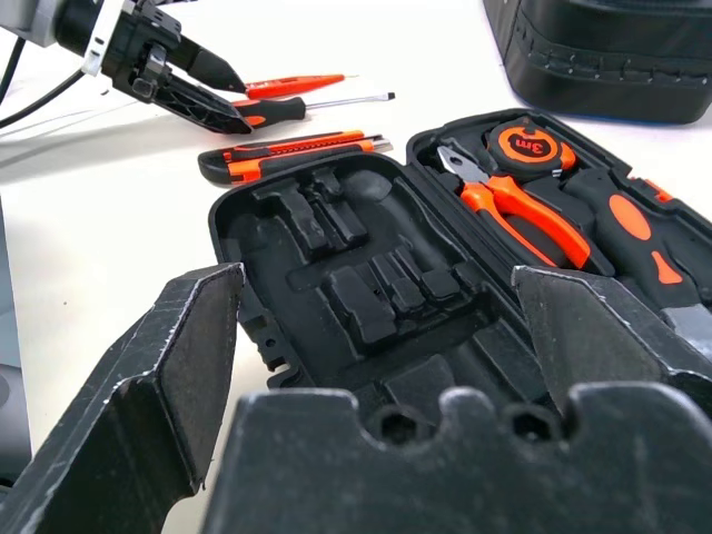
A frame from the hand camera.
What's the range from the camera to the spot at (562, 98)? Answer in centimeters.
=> 38.9 cm, roughly.
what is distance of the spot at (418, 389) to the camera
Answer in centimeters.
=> About 20.9 cm.
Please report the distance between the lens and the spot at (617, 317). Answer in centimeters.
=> The spot at (617, 317) sits about 6.6 cm away.
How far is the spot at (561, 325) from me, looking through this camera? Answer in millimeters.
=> Close to 82 mm.
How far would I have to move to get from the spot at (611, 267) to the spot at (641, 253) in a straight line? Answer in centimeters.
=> Looks like 1.8 cm.
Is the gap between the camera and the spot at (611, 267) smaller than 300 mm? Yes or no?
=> Yes
